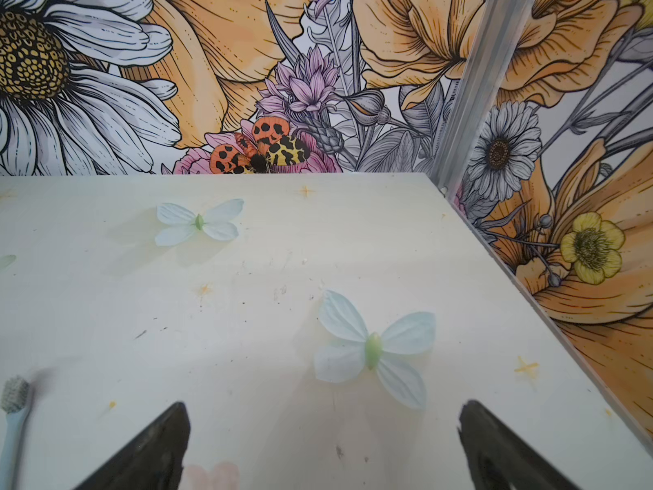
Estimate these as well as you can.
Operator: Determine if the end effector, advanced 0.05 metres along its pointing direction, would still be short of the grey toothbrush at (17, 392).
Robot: yes
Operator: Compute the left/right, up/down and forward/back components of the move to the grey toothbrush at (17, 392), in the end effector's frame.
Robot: left: 20.5 centimetres / down: 6.8 centimetres / forward: 6.1 centimetres
